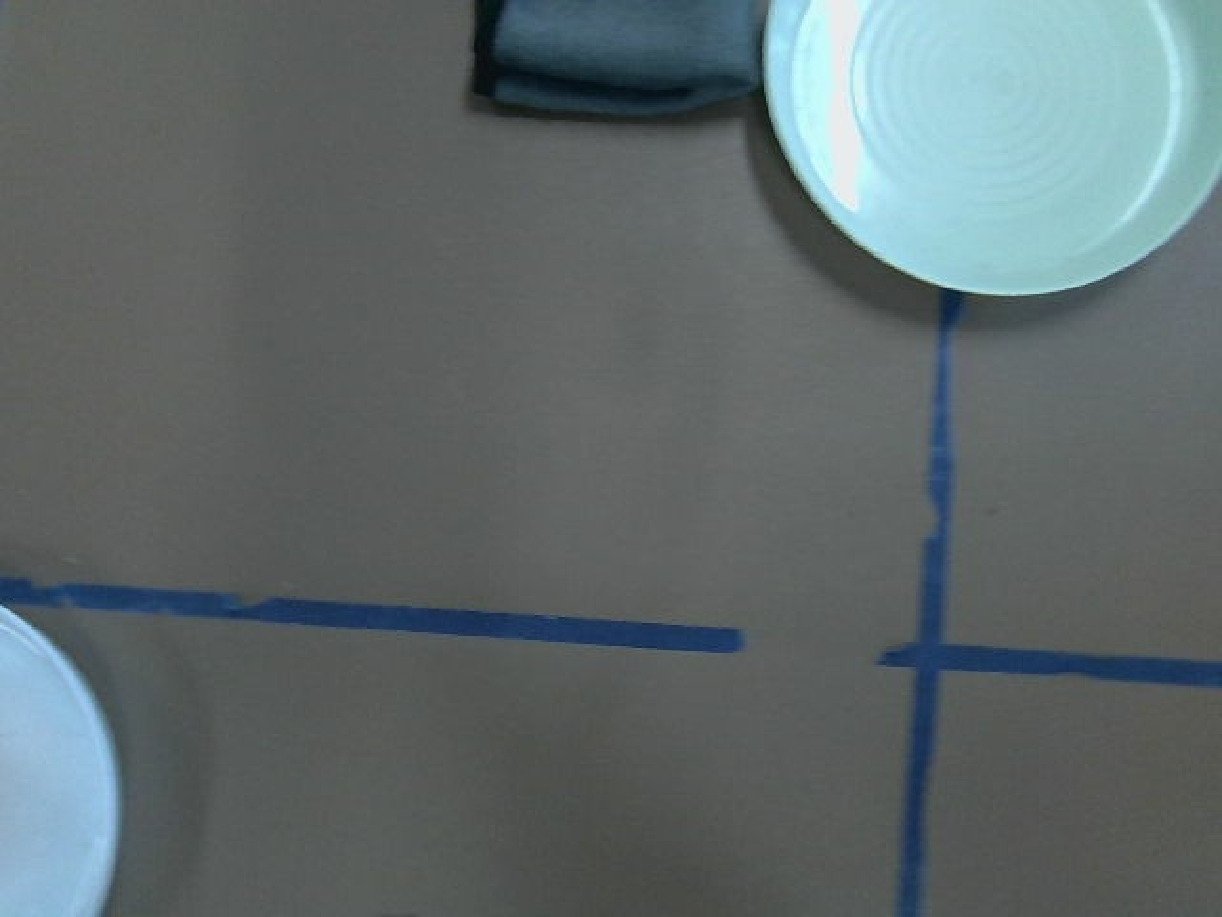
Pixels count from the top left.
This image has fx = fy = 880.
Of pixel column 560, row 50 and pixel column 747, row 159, pixel column 747, row 159 is lower.
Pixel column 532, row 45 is 0.022 m above the table.
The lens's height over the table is 0.347 m.
